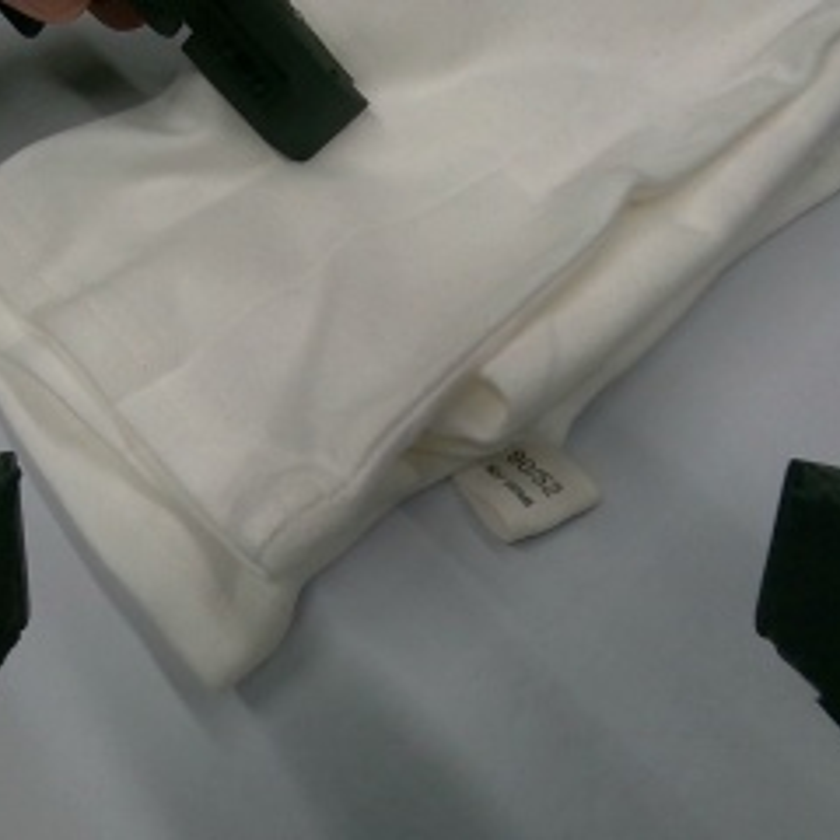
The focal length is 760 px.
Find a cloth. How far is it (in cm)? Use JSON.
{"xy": [271, 334], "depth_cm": 15.4}
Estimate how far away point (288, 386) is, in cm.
14.6
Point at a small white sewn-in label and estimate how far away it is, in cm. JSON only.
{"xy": [523, 488], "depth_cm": 14.9}
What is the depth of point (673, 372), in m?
0.165
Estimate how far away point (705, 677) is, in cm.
13.2
